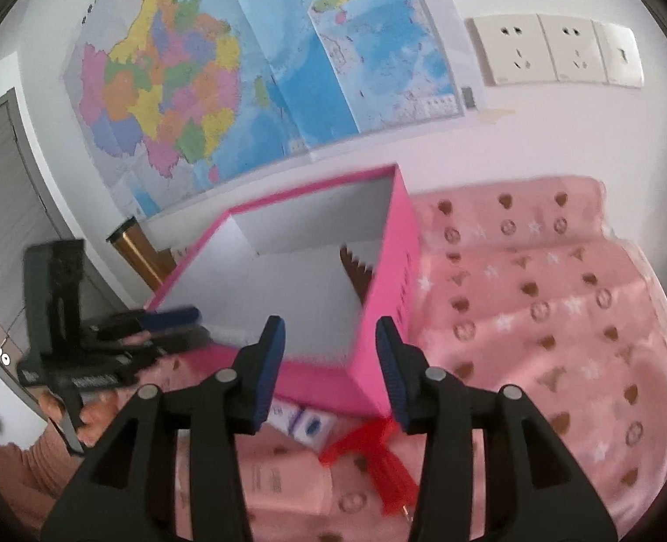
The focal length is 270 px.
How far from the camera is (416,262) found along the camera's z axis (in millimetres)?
301

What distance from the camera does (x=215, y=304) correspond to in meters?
0.392

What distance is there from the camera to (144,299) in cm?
115.5

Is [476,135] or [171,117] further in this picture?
[171,117]

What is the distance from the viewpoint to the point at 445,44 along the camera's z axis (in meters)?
0.193

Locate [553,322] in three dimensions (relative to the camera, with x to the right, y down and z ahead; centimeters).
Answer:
(20.0, 5.0, 18.2)

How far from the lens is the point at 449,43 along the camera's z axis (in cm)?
19.1

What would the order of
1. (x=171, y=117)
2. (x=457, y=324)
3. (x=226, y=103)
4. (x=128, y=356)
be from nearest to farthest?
1. (x=128, y=356)
2. (x=457, y=324)
3. (x=226, y=103)
4. (x=171, y=117)

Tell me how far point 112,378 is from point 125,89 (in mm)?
578

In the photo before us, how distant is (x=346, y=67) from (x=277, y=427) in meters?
0.395

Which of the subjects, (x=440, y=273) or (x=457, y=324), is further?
(x=440, y=273)

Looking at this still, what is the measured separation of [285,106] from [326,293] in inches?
9.97

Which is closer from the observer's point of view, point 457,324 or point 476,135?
point 457,324

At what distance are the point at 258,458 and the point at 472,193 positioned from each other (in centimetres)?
36.8

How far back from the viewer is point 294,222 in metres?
0.396

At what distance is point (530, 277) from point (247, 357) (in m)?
0.279

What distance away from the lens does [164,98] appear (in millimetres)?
338

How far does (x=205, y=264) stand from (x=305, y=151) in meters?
0.224

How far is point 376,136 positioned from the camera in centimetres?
30.3

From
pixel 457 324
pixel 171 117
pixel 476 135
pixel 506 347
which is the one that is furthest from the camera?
pixel 171 117

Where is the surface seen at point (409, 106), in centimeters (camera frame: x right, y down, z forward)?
(8.9, -19.0, 26.2)

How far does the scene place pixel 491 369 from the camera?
0.188 m

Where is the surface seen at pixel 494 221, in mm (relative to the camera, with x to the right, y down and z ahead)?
(201, -59, 291)
